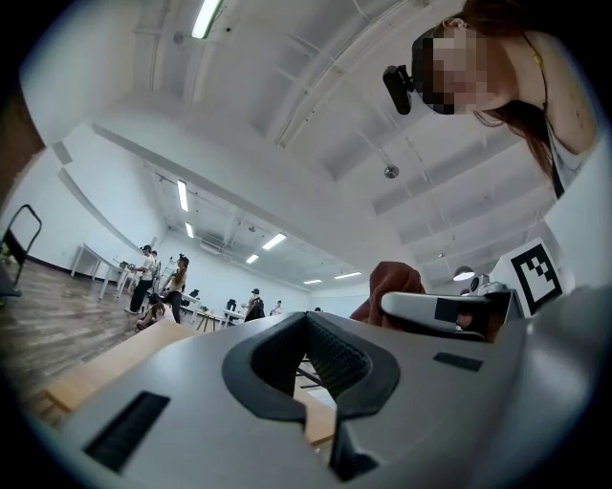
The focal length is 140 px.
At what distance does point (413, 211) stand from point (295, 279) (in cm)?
581.1

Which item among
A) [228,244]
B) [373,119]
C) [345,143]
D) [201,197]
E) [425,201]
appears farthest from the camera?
[228,244]

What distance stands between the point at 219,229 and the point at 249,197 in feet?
14.134

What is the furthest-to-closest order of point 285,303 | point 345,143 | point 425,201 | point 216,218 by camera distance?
point 285,303 → point 216,218 → point 425,201 → point 345,143

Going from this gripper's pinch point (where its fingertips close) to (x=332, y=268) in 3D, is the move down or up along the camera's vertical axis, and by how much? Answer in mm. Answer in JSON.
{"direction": "down", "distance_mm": 1089}

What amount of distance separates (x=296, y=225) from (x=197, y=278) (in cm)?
569.3

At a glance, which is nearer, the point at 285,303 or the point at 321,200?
the point at 321,200

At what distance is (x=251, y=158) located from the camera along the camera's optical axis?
1812 millimetres

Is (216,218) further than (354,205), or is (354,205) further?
(216,218)

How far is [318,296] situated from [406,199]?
19.826ft

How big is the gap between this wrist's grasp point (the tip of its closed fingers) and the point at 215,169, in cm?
199.4

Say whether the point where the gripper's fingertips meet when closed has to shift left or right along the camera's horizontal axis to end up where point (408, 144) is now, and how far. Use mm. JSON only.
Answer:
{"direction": "right", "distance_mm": 1557}

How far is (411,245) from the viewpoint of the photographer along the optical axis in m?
4.113

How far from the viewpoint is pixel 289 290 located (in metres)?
7.197

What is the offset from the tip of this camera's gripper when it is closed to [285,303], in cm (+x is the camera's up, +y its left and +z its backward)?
(-296.7, 98.1, -678.4)

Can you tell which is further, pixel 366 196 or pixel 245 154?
pixel 366 196

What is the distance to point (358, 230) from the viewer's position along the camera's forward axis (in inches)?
109.37

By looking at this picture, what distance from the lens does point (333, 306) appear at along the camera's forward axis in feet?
20.944

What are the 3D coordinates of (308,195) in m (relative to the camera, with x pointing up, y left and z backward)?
(0.760, -0.055, -2.239)

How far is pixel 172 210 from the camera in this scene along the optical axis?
4.171 meters

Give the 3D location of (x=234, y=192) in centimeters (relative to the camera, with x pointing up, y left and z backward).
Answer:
(59.6, 82.5, -156.0)

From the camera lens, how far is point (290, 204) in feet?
6.492

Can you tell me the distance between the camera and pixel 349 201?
288.3 cm

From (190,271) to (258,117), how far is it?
605.8 cm

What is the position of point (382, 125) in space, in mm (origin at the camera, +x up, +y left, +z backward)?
(1815, -1187, -1715)

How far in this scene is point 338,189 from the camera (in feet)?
9.095

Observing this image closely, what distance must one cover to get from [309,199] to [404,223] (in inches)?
114.41
